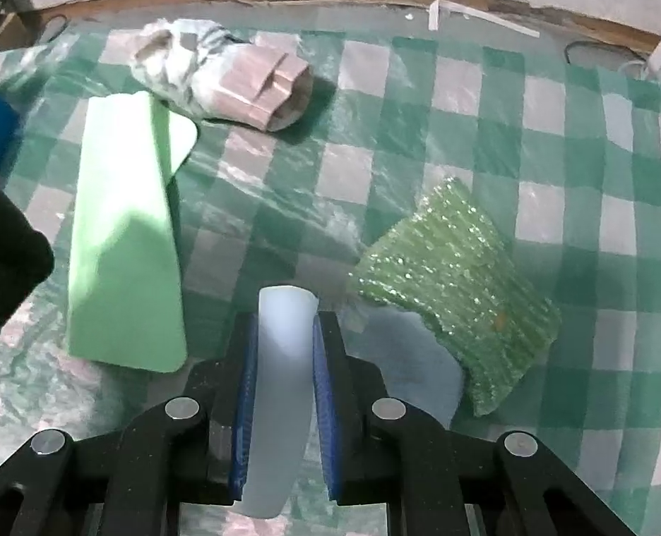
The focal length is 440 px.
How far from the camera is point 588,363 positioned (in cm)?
21.5

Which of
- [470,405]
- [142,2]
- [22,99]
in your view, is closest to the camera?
[470,405]

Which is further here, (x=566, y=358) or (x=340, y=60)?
(x=340, y=60)

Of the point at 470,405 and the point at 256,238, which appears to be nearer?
the point at 470,405

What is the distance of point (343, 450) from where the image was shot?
7.2 centimetres

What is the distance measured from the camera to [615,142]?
23.5cm

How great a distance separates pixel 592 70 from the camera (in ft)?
0.776

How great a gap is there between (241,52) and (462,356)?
0.203m

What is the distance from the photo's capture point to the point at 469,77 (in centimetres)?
24.5

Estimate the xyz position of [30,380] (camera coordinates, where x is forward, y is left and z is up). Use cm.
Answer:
(20.9, 17.5, -7.3)

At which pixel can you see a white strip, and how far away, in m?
[284, 361], 0.110 m

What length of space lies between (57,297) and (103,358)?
49 mm

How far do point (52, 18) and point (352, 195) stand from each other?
1079 millimetres

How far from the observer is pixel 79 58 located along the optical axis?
0.851ft

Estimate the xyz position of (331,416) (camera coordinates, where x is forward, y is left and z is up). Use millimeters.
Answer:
(79, -1, -28)

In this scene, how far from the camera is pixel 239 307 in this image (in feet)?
0.761

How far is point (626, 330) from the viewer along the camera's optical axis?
217mm

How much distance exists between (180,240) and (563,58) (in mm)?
807
